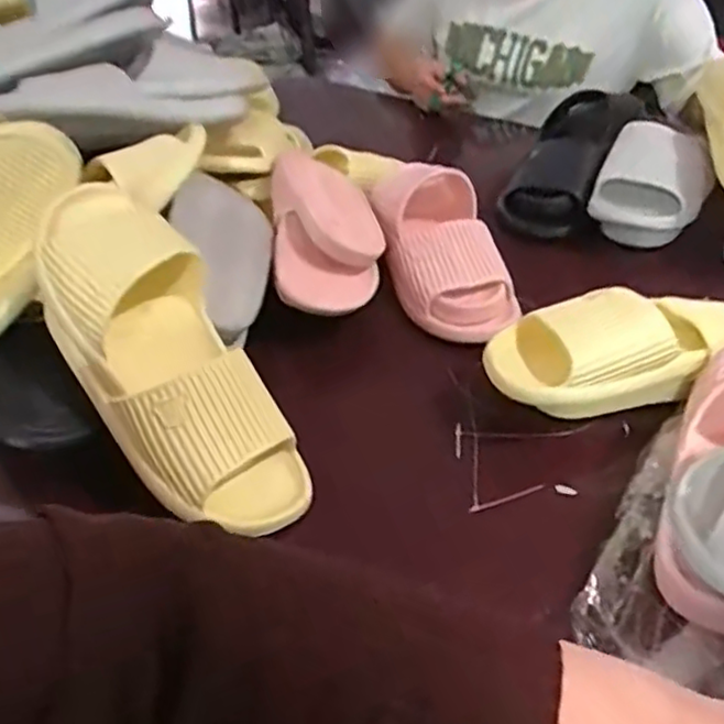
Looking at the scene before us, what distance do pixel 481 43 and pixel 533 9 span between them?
92mm

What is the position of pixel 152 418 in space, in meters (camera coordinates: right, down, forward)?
(-0.145, 0.039, 0.509)

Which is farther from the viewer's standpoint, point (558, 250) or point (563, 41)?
point (563, 41)

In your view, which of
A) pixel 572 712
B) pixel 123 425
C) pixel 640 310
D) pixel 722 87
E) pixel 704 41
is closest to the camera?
pixel 572 712

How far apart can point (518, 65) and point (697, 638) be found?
0.964 meters

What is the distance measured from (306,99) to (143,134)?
39.7cm

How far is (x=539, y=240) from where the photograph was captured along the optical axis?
0.819 metres

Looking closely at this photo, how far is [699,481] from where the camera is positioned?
46.3 centimetres

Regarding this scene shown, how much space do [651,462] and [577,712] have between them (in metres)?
0.302

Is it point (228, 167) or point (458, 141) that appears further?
point (458, 141)

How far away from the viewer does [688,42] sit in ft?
3.552

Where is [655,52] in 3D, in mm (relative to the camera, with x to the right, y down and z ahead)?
(456, -482, 1110)

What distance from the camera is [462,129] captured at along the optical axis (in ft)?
3.917

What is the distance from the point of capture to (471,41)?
1.160 metres

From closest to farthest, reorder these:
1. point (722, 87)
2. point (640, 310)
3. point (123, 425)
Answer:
point (123, 425) < point (640, 310) < point (722, 87)

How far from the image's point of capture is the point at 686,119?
113.2 centimetres

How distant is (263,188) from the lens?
2.828 ft

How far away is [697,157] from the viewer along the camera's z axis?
0.831 m

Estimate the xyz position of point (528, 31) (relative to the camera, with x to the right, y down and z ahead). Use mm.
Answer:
(266, -527, 1140)

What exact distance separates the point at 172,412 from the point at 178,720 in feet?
0.752

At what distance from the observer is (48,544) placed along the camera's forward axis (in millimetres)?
303

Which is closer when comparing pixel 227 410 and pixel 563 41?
pixel 227 410

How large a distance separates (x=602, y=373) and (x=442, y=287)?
19.9 cm
